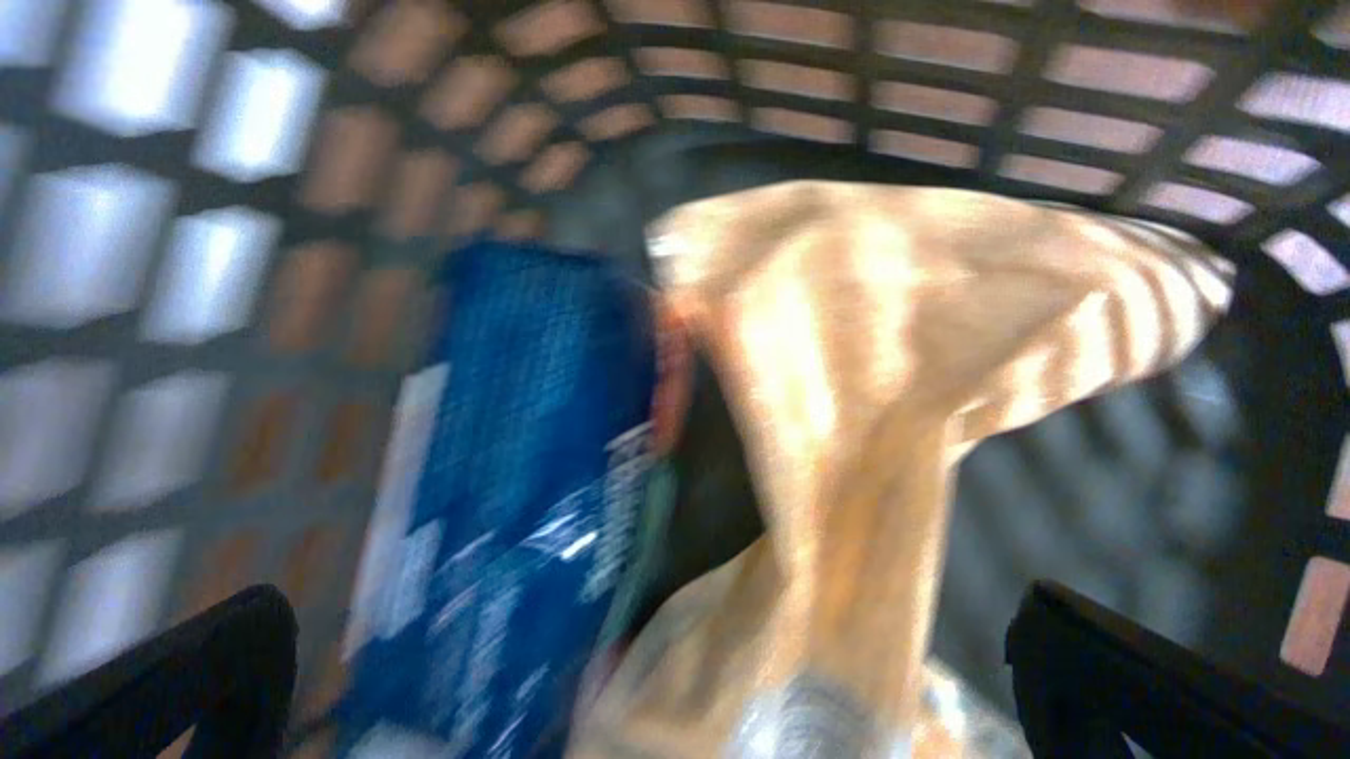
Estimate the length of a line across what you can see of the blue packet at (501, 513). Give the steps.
Real size: about 5.7 cm
Edges: (415, 493), (629, 544)
Size in pixels = sqrt((629 - 415)^2 + (544 - 493)^2) = 220 px
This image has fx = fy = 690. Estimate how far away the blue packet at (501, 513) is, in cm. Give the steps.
Distance = focal length * real size / size in pixels = 690 * 5.7 / 220 = 17.9 cm
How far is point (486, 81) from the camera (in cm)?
18.5
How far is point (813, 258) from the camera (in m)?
0.190
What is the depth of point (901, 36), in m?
0.145
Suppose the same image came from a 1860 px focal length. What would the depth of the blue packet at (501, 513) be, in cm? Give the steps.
Distance = focal length * real size / size in pixels = 1860 * 5.7 / 220 = 48.2 cm
